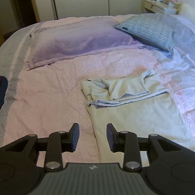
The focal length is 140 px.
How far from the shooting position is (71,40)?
2.492 ft

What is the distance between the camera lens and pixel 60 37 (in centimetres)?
76.1

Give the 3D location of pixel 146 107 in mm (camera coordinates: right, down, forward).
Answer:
(195, 40, 519)

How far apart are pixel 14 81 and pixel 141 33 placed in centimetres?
82.3

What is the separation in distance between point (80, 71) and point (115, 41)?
32.4 cm

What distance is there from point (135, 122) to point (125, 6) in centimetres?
213.3

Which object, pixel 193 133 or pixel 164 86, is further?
pixel 164 86

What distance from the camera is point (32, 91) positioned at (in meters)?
0.605

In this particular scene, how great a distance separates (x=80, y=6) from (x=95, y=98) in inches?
74.81

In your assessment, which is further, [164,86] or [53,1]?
[53,1]

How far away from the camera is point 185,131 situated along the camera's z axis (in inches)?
16.92

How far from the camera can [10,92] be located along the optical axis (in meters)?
0.602

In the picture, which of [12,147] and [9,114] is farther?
[9,114]

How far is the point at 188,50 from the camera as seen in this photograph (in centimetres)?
79.8

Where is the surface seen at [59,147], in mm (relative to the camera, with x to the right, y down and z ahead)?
(-23, 31, 78)

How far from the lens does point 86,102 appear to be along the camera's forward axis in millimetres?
552

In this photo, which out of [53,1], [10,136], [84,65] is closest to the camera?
[10,136]

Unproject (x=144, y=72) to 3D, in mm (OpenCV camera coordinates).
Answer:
(233, -124, 635)

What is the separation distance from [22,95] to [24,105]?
7.4 cm

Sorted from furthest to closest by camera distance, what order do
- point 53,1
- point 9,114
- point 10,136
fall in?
point 53,1 > point 9,114 > point 10,136

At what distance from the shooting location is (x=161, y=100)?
53.5 centimetres

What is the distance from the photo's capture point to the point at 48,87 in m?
0.624

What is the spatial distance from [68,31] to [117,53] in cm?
35.5
